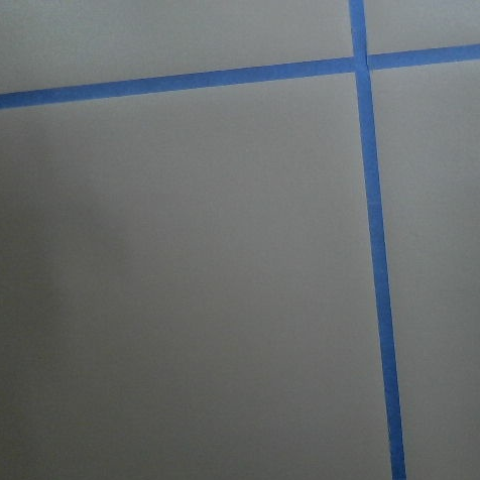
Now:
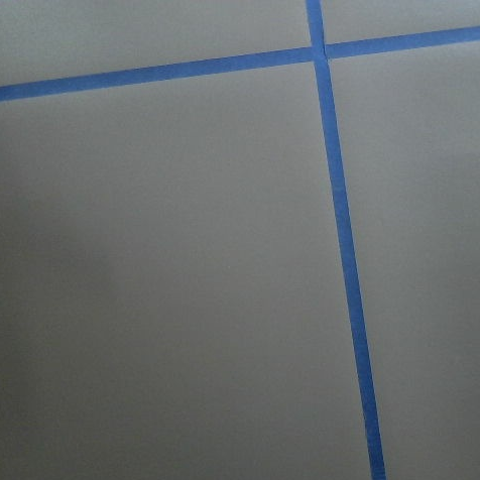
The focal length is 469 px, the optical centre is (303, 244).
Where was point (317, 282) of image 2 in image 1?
[348, 295]
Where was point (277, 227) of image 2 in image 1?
[311, 239]
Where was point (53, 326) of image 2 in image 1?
[90, 326]
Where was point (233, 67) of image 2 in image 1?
[273, 75]
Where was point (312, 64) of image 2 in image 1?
[353, 74]
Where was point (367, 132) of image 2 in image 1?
[406, 146]
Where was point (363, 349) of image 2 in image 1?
[391, 363]
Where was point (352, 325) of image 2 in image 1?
[381, 339]
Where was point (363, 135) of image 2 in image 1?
[402, 149]
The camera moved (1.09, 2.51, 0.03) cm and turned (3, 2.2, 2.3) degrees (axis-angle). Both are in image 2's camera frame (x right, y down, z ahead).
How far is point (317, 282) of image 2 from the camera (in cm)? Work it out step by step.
Match in image 1: (348, 295)
Lens distortion: small
With the camera's turn undone = (348, 295) rotated by (-3, -2.2, -2.3) degrees = (333, 318)
Shift in y = 318 - 282 = 36 px
Pixels from centre = 318 - 244 = 74 px
Depth = (focal length * move down - pixels from centre * move ahead) / shift = (469 * 2.51 - 74 * 0.03) / 36 = (1177.19 - 2.22) / 36 = 1174.97 / 36 = 32.6 cm
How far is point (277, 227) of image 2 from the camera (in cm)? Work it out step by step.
Match in image 1: (311, 239)
Lens distortion: small
With the camera's turn undone = (311, 239) rotated by (-3, -2.2, -2.3) degrees = (293, 264)
Shift in y = 264 - 227 = 37 px
Pixels from centre = 264 - 244 = 20 px
Depth = (focal length * move down - pixels from centre * move ahead) / shift = (469 * 2.51 - 20 * 0.03) / 37 = (1177.19 - 0.6) / 37 = 1176.59 / 37 = 31.8 cm
